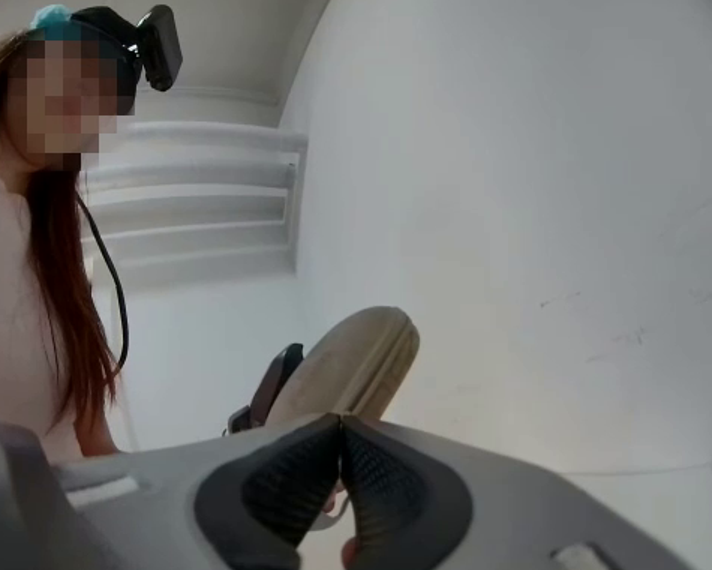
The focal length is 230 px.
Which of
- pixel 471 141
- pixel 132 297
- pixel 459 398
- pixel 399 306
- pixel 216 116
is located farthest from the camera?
pixel 216 116

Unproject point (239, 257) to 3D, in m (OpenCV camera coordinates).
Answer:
(-0.638, -0.160, 1.151)

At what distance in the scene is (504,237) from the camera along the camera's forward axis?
36.3 centimetres

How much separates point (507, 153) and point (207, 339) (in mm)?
1228

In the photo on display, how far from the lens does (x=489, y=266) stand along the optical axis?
39.2cm

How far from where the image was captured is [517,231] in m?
0.342

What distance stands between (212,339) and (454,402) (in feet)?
3.362

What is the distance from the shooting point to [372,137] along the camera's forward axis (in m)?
0.609

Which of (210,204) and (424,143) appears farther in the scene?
(210,204)

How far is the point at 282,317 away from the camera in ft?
3.752

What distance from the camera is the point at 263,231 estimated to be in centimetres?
128.3

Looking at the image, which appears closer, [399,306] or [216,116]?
[399,306]

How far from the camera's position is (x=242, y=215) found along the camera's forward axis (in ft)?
4.039

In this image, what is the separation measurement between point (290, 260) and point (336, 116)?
2.614 feet

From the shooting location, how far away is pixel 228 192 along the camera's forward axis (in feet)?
3.602

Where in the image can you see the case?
(348,354)

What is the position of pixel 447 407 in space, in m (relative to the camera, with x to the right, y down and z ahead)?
(0.223, 0.289, 0.481)

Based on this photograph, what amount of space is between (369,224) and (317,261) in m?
0.396
